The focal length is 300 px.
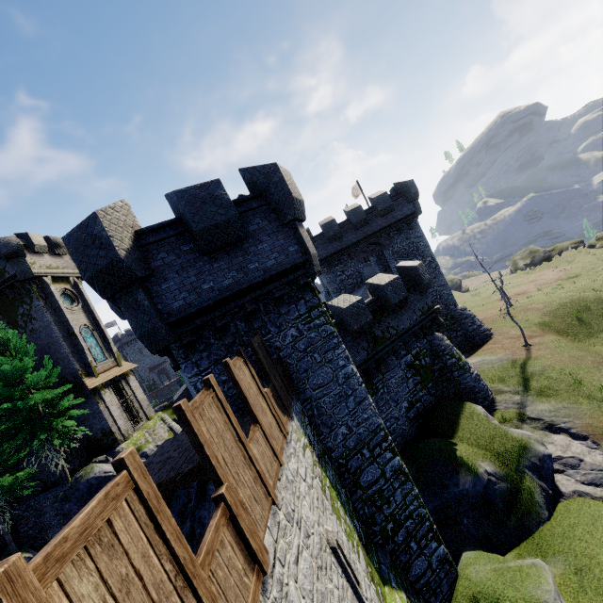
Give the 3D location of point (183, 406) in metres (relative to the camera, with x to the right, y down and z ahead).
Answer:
(-1.39, 1.23, 3.54)

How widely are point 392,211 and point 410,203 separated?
70.2 inches

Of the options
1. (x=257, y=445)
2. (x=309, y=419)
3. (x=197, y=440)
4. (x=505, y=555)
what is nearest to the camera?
(x=197, y=440)

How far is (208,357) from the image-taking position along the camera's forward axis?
28.3 feet

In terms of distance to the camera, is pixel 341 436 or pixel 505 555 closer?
pixel 341 436

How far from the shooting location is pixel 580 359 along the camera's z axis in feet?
61.9

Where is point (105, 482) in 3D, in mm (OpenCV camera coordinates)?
(-13952, 12943, 21516)

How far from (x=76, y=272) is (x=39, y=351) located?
8.62 meters

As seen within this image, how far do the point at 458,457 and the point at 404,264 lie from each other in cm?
1096

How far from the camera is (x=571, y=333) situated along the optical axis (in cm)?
2327

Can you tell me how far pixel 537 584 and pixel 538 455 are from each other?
6015 mm

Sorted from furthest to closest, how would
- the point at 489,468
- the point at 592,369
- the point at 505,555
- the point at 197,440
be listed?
the point at 592,369 → the point at 489,468 → the point at 505,555 → the point at 197,440

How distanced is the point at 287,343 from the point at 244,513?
20.2 feet

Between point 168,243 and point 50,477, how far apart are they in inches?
1069

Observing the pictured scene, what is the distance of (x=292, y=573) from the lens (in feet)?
13.7

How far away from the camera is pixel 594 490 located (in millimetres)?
12227

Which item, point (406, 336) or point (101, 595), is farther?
point (406, 336)

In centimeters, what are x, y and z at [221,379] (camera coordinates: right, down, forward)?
(-229, 224, 869)

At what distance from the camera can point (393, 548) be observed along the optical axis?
1008cm

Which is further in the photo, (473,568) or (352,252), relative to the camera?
(352,252)

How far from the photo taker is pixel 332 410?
9.96m

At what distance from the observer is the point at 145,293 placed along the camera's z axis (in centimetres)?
771

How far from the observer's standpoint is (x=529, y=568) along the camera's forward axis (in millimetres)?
9820
